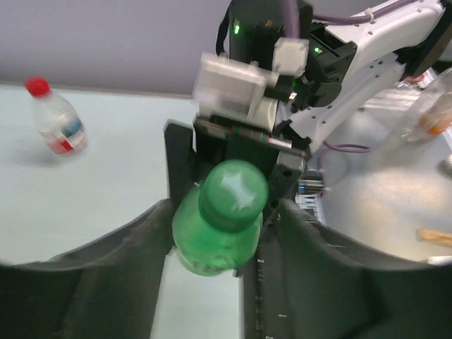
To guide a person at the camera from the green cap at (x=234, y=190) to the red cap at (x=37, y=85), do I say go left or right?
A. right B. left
B

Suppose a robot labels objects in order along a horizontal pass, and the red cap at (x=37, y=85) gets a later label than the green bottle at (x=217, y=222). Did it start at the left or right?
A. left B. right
B

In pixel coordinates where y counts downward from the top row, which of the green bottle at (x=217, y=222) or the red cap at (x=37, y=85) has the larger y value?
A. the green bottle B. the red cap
A

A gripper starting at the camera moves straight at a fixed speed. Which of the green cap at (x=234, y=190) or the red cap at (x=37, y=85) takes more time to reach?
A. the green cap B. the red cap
B

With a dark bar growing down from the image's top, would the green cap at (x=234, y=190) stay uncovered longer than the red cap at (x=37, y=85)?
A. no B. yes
B

